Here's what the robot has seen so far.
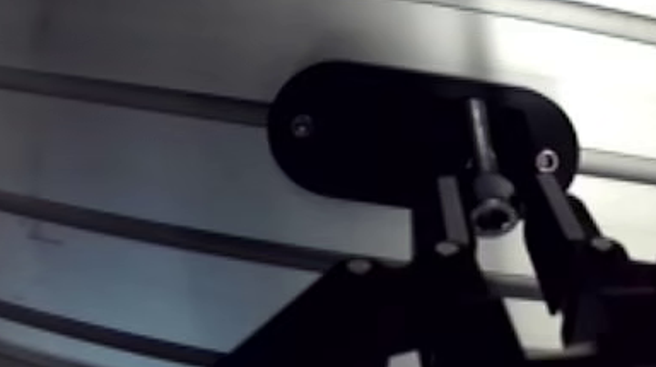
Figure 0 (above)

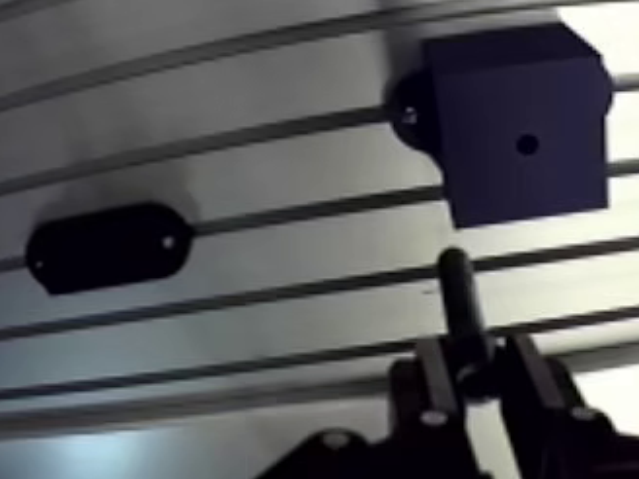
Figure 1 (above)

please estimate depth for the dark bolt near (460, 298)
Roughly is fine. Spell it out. Nineteen centimetres.
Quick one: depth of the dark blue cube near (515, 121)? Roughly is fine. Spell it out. Thirty-one centimetres.
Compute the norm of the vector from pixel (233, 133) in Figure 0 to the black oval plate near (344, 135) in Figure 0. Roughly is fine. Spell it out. Four centimetres.
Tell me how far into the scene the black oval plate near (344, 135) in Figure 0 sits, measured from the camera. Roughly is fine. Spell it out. Twenty-one centimetres.
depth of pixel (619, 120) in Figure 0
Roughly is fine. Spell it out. Twenty-one centimetres.
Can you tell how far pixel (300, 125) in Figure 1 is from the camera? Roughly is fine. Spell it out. Forty centimetres.
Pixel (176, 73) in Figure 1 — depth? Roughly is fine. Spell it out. Thirty-eight centimetres.
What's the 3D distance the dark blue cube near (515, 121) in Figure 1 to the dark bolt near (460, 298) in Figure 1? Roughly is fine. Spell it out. Fifteen centimetres.
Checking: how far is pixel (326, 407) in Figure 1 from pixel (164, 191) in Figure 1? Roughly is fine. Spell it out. Seventeen centimetres.
